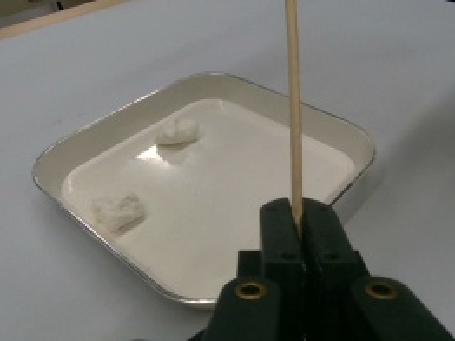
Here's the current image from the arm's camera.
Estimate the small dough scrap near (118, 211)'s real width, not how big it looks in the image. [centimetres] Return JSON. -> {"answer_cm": 1.7}
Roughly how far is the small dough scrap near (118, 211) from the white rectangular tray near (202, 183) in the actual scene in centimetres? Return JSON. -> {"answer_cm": 5.0}
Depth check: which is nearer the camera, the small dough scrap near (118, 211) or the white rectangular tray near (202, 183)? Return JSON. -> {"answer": "small dough scrap"}
